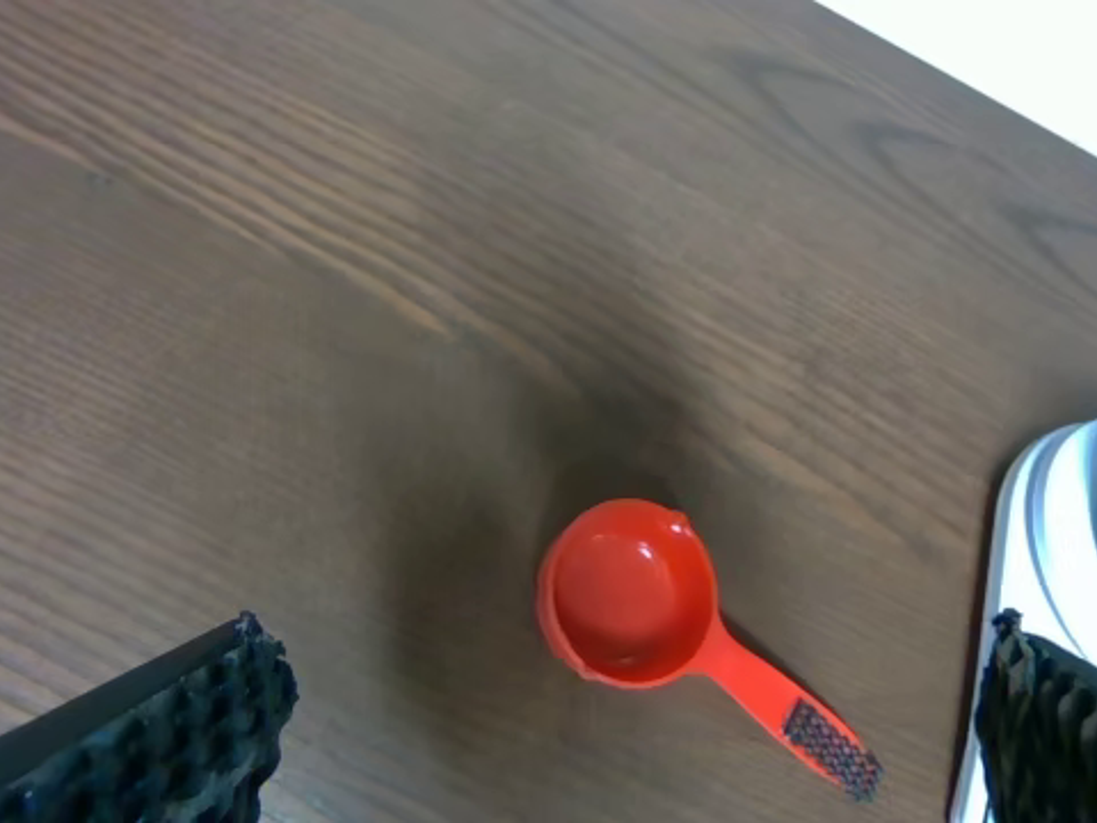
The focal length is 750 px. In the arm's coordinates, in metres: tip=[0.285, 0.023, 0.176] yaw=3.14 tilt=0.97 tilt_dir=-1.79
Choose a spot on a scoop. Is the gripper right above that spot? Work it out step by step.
Scoop: at (636, 604)
Spot straight below the gripper: (475, 746)
Error right in the image ≈ 0.054 m
Error up in the image ≈ 0.051 m
Image right, in the arm's axes = (cos(yaw), sin(yaw)) = (cos(3.14), sin(3.14)) = (-1.000, 0.002)
Image up, in the arm's axes = (-sin(yaw), cos(yaw)) = (-0.002, -1.000)
Move = error right * image right + error up * image up = 0.054 * (-1.000, 0.002) + 0.051 * (-0.002, -1.000) = (-0.054, -0.051) m
Target = tip + move = (0.285, 0.023) + (-0.054, -0.051) = (0.231, -0.028) m
Length of the move = sqrt((-0.054)^2 + (-0.051)^2) = 0.074 m
Lined up (within 0.02 m)? 0.074 >= 0.02, so no
